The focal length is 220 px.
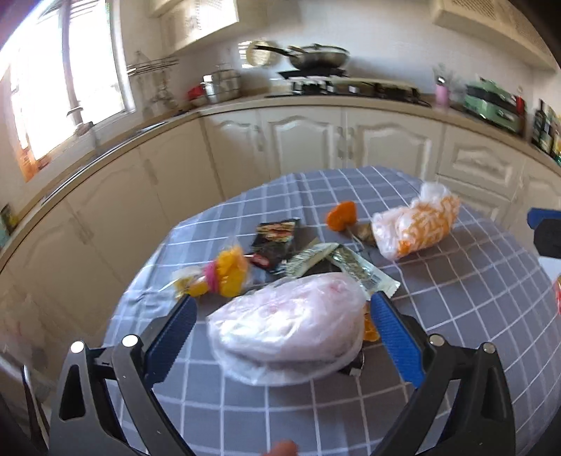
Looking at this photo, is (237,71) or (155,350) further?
(237,71)

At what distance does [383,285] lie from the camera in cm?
17.2

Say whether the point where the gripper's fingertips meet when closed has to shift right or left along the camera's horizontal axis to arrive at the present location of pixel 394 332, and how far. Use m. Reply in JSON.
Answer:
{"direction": "right", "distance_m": 0.050}

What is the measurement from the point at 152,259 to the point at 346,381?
0.843 ft

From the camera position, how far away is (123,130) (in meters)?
1.06

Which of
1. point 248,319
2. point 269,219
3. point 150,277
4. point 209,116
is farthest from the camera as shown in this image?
point 209,116

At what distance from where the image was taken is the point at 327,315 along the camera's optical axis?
100mm

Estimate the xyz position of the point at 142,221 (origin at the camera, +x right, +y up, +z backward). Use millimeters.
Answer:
(-690, 65, -902)

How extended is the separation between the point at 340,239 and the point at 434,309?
12.6 cm

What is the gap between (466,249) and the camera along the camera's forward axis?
0.19 meters

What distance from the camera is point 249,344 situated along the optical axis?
10.5 centimetres

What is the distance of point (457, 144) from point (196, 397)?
953mm

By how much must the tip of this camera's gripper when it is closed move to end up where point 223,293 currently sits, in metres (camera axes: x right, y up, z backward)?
(-0.052, -0.017, -0.050)

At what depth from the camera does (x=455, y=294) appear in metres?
0.15

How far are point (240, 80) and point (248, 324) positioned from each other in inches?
67.31

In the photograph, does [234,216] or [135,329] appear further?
[234,216]

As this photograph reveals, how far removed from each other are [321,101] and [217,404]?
0.92 metres

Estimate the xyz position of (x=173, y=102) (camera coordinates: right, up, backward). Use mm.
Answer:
(-863, 1043, -1312)

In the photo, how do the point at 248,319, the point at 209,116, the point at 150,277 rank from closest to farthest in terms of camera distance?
the point at 248,319
the point at 150,277
the point at 209,116

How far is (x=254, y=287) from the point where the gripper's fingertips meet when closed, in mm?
75

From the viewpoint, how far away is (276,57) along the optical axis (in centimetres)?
110.2

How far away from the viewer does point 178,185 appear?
3.455 feet

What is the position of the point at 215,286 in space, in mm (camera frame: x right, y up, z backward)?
(-59, -46, -179)

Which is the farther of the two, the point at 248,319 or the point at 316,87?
the point at 316,87

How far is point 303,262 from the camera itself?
7.62 inches

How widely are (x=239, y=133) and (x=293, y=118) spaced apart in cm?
32.5

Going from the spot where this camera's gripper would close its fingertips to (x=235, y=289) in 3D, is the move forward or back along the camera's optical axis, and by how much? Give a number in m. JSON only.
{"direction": "forward", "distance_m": 0.052}
